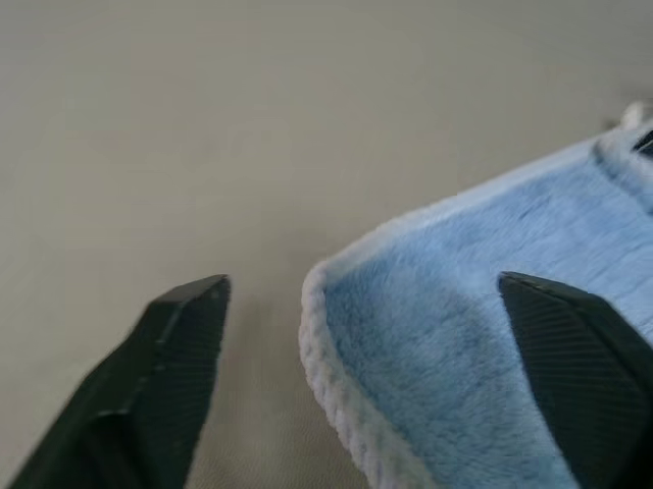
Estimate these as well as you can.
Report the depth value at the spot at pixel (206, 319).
Maybe 3.2 inches.
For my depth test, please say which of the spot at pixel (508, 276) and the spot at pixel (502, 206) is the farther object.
The spot at pixel (502, 206) is the more distant one.
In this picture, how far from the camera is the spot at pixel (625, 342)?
2.5 inches.
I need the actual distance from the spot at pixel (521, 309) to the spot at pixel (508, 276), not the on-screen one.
About 0.4 inches, straight-line.
